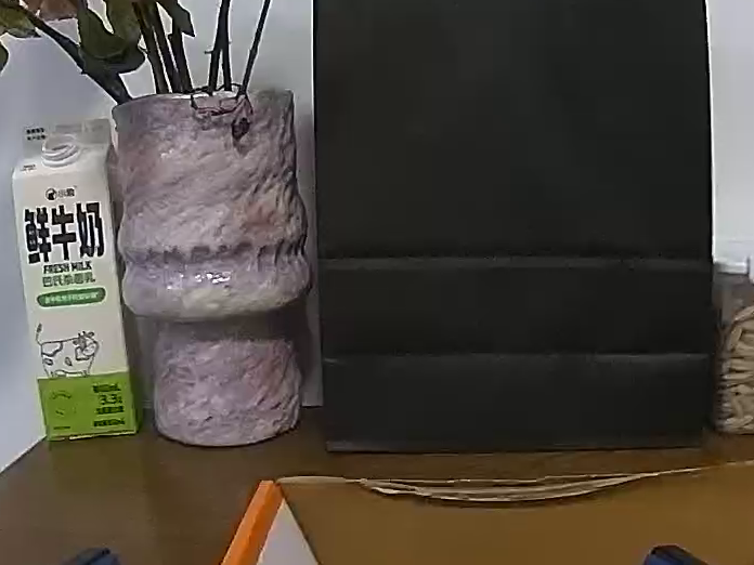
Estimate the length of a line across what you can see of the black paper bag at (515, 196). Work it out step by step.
Physical size ≈ 25.3 cm
Edges: (317, 201), (711, 193)
Apparent size = √((711 - 317)² + (201 - 193)²) = 394 px
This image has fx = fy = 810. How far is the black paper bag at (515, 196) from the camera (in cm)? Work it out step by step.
Distance from the camera = focal length · physical size / apparent size = 810 · 25.3 / 394 = 52.0 cm
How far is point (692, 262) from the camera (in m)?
0.489
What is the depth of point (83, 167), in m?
0.540
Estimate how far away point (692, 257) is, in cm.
48.9
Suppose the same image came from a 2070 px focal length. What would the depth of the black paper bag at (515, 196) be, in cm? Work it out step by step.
Distance from the camera = focal length · physical size / apparent size = 2070 · 25.3 / 394 = 132.9 cm
